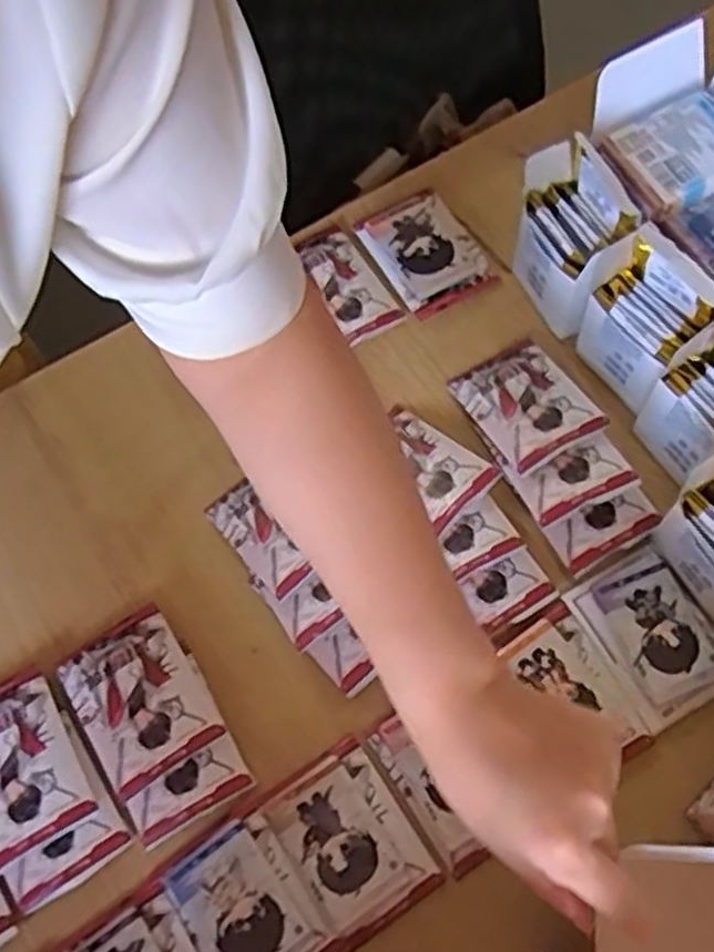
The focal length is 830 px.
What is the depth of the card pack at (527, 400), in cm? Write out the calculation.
Endpoints: (491, 358), (563, 450)
Physical span ≈ 8.2 cm
Span in the image = √((563 - 491)² + (450 - 358)²) = 117 px
Distance from the camera = focal length × physical span / span in the image = 830 × 8.2 / 117 = 58.2 cm
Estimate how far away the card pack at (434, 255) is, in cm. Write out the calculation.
Endpoints: (392, 208), (453, 302)
Physical span ≈ 8.6 cm
Span in the image = √((453 - 392)² + (302 - 208)²) = 112 px
Distance from the camera = focal length × physical span / span in the image = 830 × 8.6 / 112 = 63.7 cm
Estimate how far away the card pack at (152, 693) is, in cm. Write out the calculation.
Endpoints: (97, 639), (177, 761)
Physical span ≈ 9.1 cm
Span in the image = √((177 - 97)² + (761 - 639)²) = 146 px
Distance from the camera = focal length × physical span / span in the image = 830 × 9.1 / 146 = 51.7 cm
